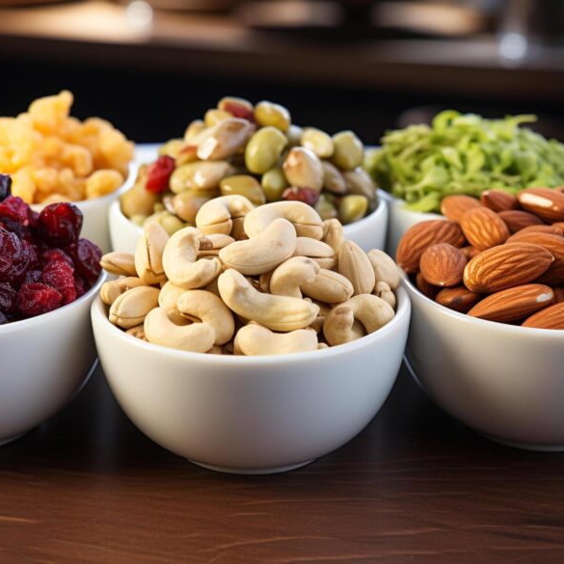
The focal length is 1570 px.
Before I do anything, I need to know how wide the bowl of cashews near (252,335) is.
Something like 112 mm.
Please estimate how far the bowl of cashews near (252,335) lies from the white bowl near (252,394).
approx 21 mm
Compute the depth of the bowl of cashews near (252,335) in camera coordinates.
Looks like 555 mm.
How far is the white bowl near (252,394) from me, looking through this camera?
Approximately 551 mm.
